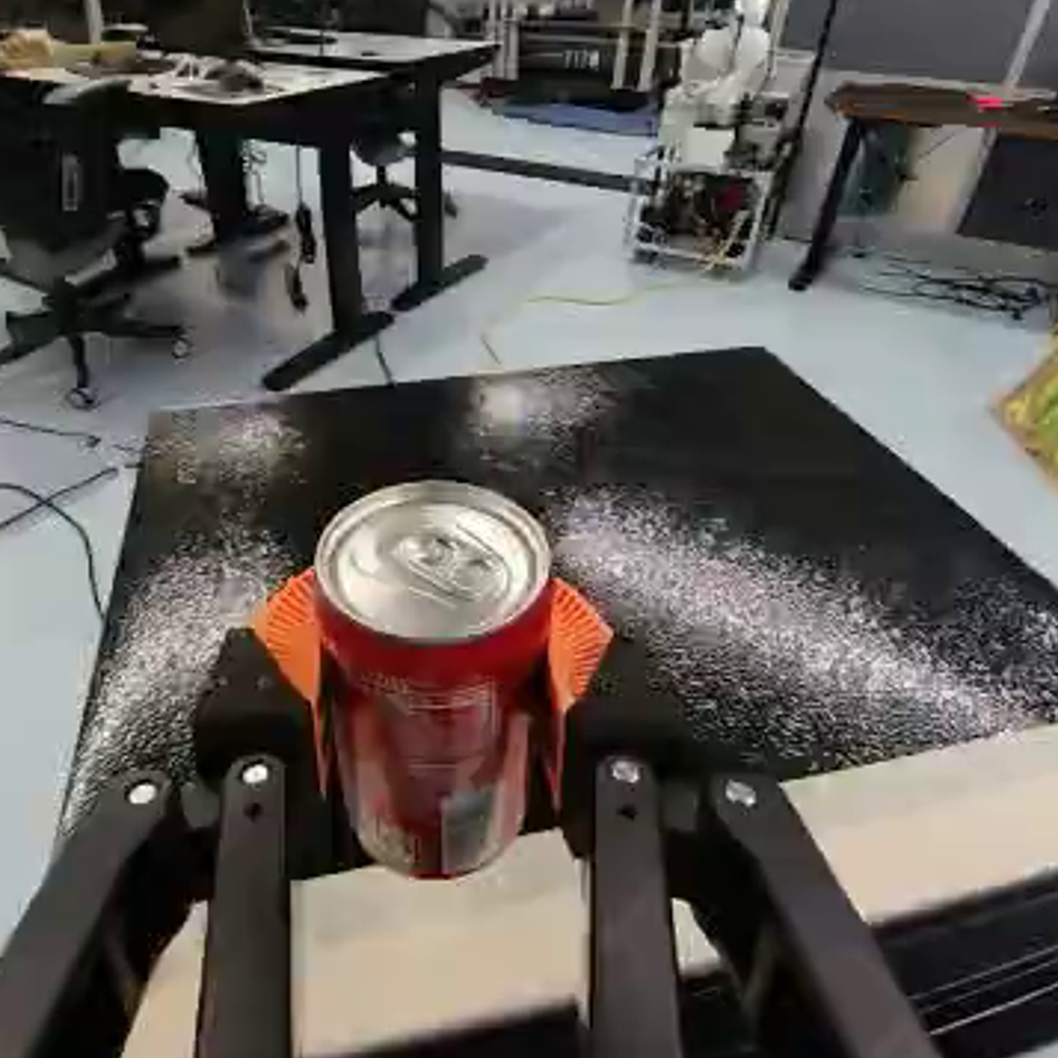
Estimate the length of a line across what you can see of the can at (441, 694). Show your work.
Physical size ≈ 11.5 cm
Edges: (426, 481), (455, 874)
Size in the image = √((455 − 426)² + (874 − 481)²) = 394 px
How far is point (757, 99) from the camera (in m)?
2.776
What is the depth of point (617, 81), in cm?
511.9
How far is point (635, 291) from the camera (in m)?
2.725
